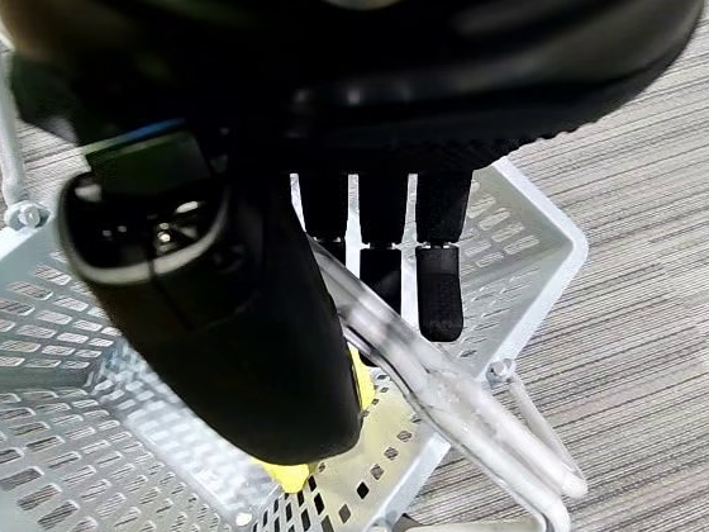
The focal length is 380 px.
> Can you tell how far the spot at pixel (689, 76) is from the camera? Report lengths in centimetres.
Roughly 70.4 centimetres.
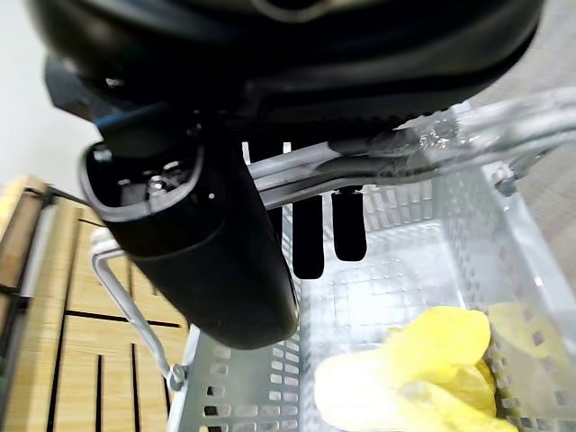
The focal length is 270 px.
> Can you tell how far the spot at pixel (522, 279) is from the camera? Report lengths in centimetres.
Roughly 15.1 centimetres.
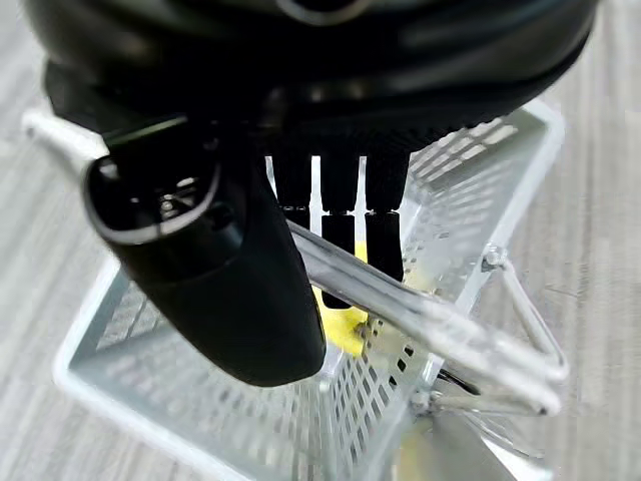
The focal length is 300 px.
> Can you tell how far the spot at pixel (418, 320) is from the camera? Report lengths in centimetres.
Roughly 11.0 centimetres.
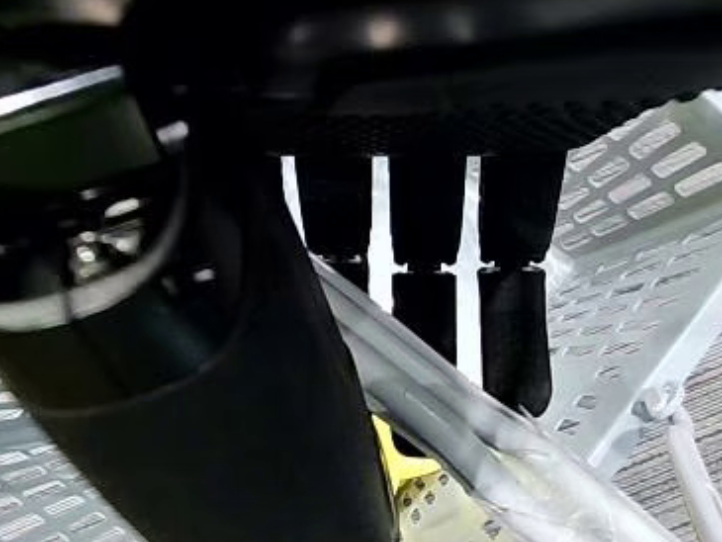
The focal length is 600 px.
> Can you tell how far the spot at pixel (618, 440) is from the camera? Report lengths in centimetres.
Roughly 20.3 centimetres.
